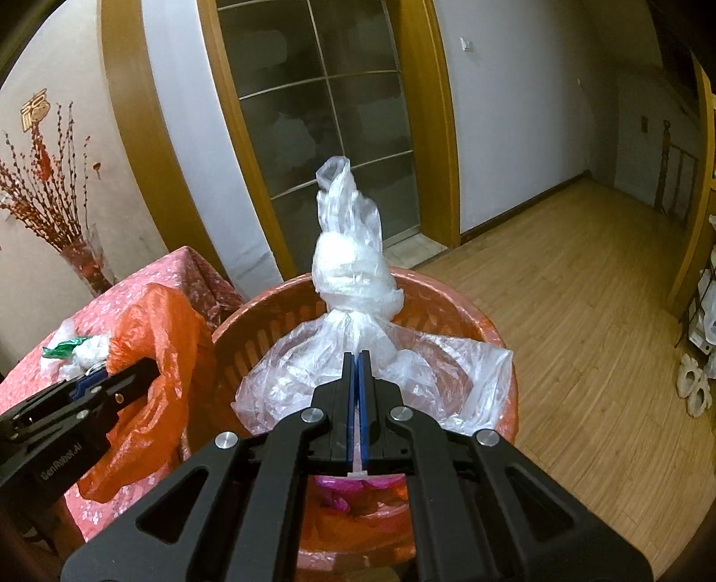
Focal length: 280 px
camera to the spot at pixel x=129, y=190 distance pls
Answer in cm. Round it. 64 cm
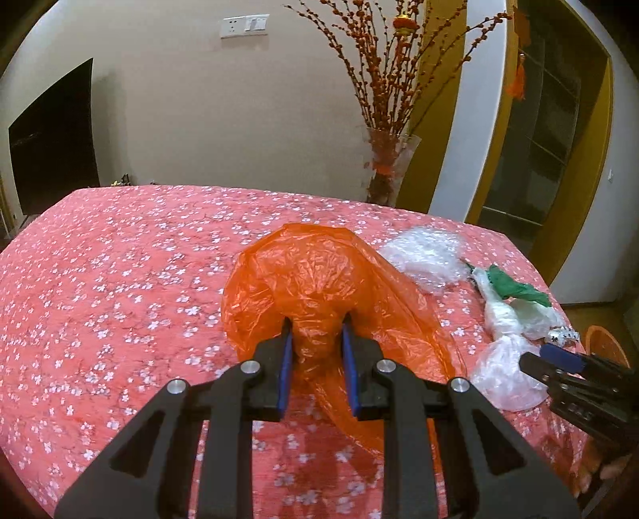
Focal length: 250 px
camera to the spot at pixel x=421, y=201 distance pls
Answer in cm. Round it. 87 cm
